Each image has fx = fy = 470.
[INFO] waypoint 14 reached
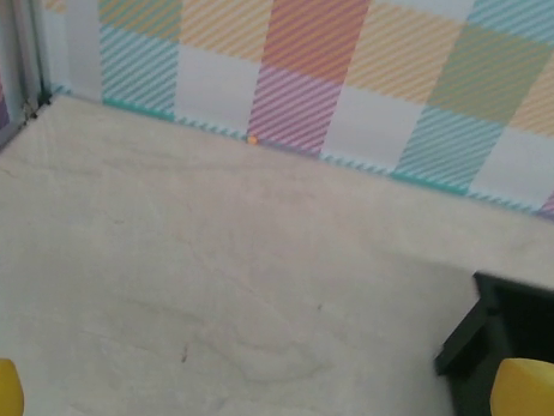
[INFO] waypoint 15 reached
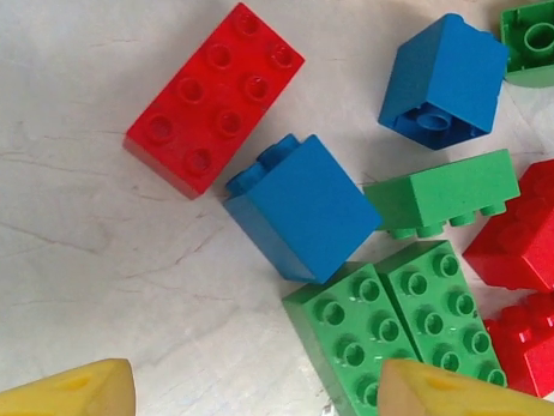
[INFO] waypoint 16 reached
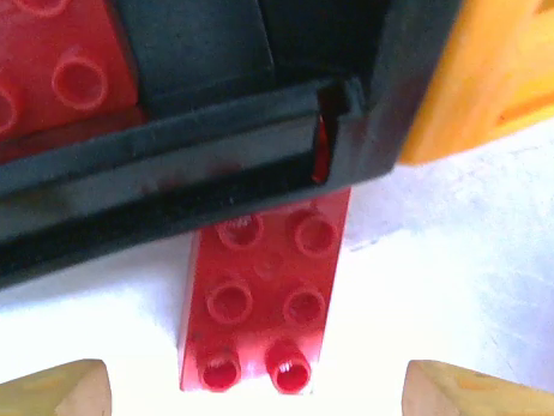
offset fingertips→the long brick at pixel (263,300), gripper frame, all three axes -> The long brick at pixel (263,300) is 0.1 cm to the right, 0.7 cm up and 1.8 cm forward.
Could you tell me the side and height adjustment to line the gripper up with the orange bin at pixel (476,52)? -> You'd go 2.9 cm to the right and 6.4 cm up.
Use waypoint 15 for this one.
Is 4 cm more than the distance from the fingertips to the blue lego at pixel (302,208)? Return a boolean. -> False
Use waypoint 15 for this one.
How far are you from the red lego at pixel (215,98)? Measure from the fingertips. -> About 9.7 cm straight-line.
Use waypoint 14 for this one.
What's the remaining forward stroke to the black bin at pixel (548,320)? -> 19.1 cm in the pointing direction.
